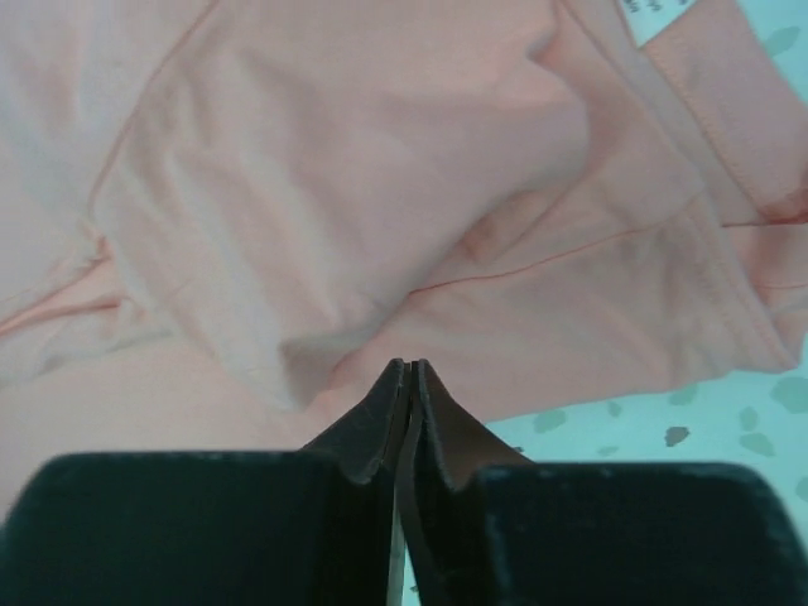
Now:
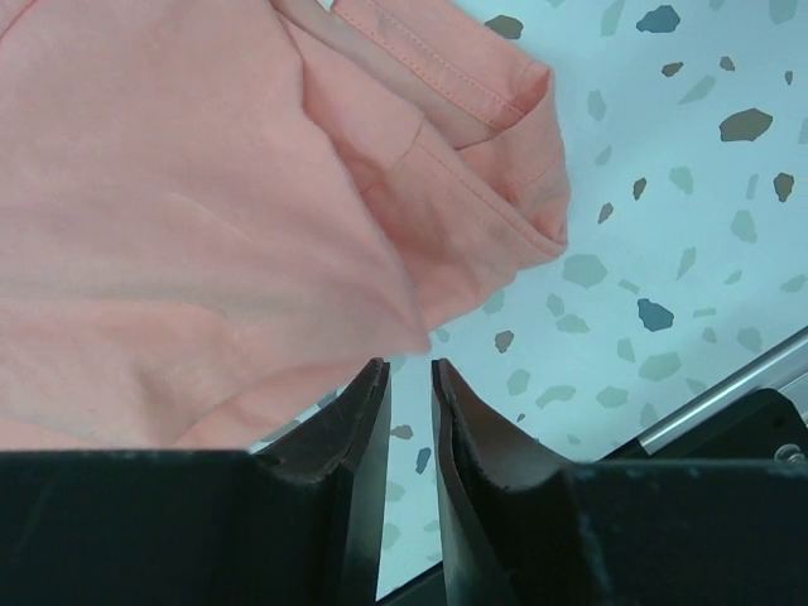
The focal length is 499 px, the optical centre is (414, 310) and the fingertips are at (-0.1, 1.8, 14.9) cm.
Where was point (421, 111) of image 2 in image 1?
[703, 181]
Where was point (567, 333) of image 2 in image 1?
[748, 451]
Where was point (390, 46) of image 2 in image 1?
[693, 101]
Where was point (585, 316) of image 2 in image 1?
[775, 440]
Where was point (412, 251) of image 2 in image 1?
[623, 315]
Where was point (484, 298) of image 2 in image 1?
[678, 386]
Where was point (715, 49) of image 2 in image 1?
out of view
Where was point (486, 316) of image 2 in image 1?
[668, 405]
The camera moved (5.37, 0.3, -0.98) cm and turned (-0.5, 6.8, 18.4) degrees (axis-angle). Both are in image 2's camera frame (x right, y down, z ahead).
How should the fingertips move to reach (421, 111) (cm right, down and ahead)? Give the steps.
In image 1: (703, 181)
Lens distortion: small
With the camera's turn undone = (703, 181) rotated by (0.5, -6.8, -18.4) degrees = (578, 112)
Shift in x = 578 − 421 = 157 px
Pixels from centre = 578 − 414 = 164 px
Depth = (focal length × move right − pixels from centre × move ahead) ÷ shift = (499 × 5.37 − 164 × (-0.98)) ÷ 157 = (2679.63 − (-160.72)) ÷ 157 = 2840.35 ÷ 157 = 18.1 cm
Right of the camera = (x − centre x) × depth ÷ focal length = (421 − 414) × 18.1 ÷ 499 = 0.3 cm
Down from the camera = (y − centre y) × depth ÷ focal length = (111 − 310) × 18.1 ÷ 499 = -7.2 cm
From the fingertips = (right, down, depth) − fingertips = (0.3, -7.2, 18.1) − (-0.1, 1.8, 14.9) = (0.4, -9.0, 3.2) cm
Between the fingers? no
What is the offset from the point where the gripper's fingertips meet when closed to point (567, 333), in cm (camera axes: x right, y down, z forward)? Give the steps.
In image 1: (748, 451)
Lens distortion: small
With the camera's turn undone = (748, 451) rotated by (0.5, -6.8, -18.4) degrees = (693, 341)
Shift in x = 693 − 567 = 126 px
Pixels from centre = 693 − 414 = 279 px
Depth = (focal length × move right − pixels from centre × move ahead) ÷ shift = (499 × 5.37 − 279 × (-0.98)) ÷ 126 = (2679.63 − (-273.42)) ÷ 126 = 2953.05 ÷ 126 = 23.4 cm
Right of the camera = (x − centre x) × depth ÷ focal length = (567 − 414) × 23.4 ÷ 499 = 7.2 cm
Down from the camera = (y − centre y) × depth ÷ focal length = (333 − 310) × 23.4 ÷ 499 = 1.1 cm
From the fingertips = (right, down, depth) − fingertips = (7.2, 1.1, 23.4) − (-0.1, 1.8, 14.9) = (7.3, -0.7, 8.5) cm
Between the fingers? no
